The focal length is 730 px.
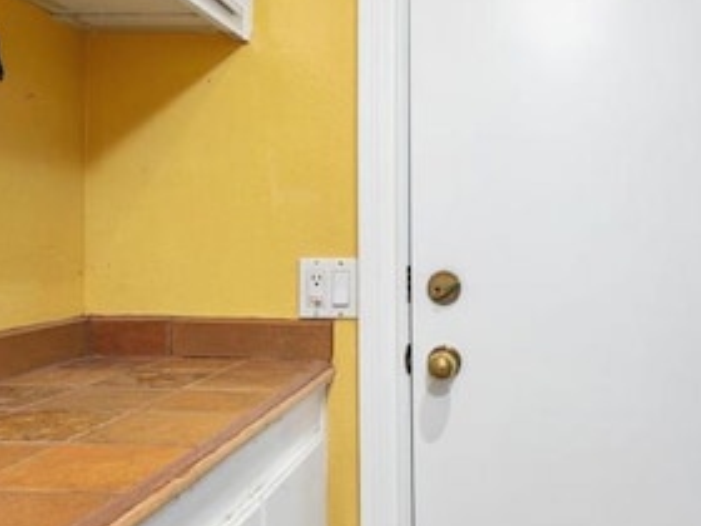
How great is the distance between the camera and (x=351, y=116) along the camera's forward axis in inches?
56.3

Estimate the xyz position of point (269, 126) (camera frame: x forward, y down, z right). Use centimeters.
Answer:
(148, -27, -14)

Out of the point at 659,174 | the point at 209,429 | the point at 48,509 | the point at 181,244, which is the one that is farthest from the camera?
the point at 181,244

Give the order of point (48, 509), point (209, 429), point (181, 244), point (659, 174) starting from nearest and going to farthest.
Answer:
point (48, 509) < point (209, 429) < point (659, 174) < point (181, 244)

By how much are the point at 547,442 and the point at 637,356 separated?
0.23 m

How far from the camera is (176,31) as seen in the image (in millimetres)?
1505

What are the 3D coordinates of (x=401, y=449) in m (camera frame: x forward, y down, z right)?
(1.40, 0.35, 0.11)

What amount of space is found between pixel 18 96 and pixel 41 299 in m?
0.36

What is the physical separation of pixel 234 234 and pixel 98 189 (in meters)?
0.28

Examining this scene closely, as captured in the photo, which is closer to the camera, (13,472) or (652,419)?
(13,472)

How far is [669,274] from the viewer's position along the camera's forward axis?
1.27 meters

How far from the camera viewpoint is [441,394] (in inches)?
54.5

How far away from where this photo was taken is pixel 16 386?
4.23 feet

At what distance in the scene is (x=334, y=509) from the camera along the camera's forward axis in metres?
1.45

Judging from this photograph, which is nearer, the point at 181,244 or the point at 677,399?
the point at 677,399

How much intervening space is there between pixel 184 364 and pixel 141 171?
1.28 feet

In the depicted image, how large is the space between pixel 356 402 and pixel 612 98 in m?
0.75

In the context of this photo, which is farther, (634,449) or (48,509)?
(634,449)

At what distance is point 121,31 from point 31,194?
36 centimetres

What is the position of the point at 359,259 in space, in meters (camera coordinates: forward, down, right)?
(1.42, -0.01, 0.03)

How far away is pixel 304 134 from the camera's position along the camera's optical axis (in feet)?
4.78

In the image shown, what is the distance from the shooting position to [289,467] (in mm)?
1229

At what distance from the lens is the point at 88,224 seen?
157cm
